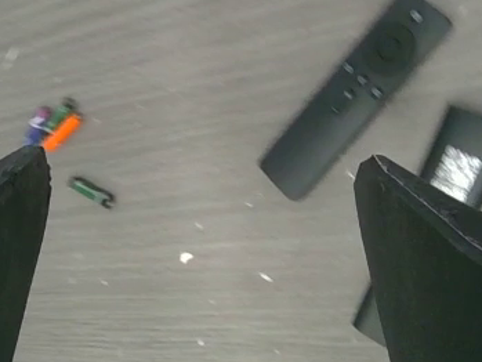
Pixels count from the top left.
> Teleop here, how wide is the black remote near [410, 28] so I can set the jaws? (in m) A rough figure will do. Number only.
0.04
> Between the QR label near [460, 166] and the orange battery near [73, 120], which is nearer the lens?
QR label
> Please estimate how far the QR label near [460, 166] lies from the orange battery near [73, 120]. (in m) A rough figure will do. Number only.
0.30
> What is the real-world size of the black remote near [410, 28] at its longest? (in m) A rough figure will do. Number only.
0.15
